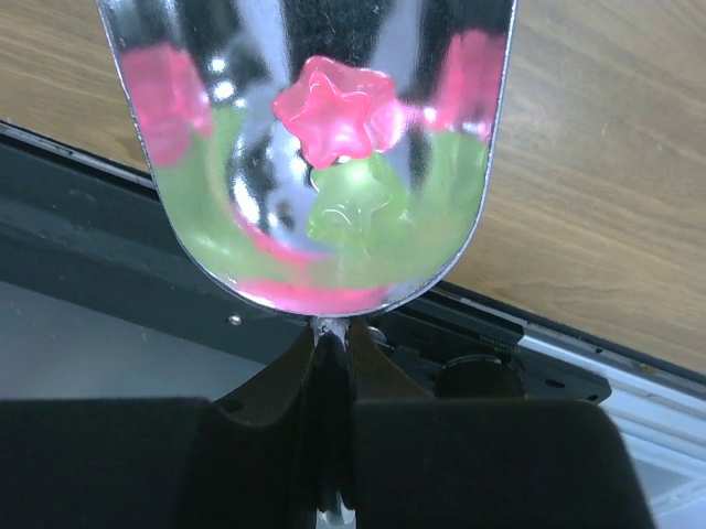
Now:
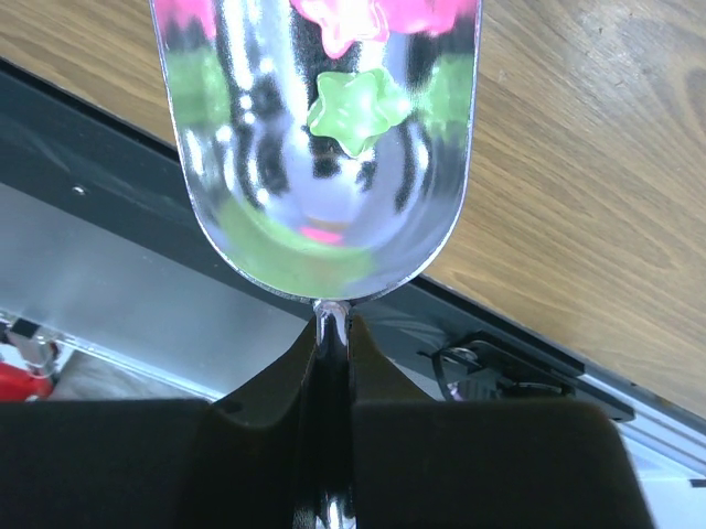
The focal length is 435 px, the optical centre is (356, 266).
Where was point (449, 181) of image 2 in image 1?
moved
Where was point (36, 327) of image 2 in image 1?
out of view
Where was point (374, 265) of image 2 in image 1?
moved
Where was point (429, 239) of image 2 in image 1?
moved
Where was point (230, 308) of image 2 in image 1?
[104, 346]
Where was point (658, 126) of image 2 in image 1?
out of view
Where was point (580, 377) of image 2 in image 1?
[522, 342]
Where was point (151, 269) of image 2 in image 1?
[3, 309]
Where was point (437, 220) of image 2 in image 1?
moved
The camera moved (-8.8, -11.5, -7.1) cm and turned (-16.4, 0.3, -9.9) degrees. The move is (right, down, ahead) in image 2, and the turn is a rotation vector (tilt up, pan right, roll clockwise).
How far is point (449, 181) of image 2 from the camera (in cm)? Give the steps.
Same point in image 1: it moved, so can't triangulate
Depth by eye ≈ 9.6 cm
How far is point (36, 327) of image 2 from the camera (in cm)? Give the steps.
Same point in image 1: out of view, so can't triangulate
Depth by eye ≈ 65.3 cm
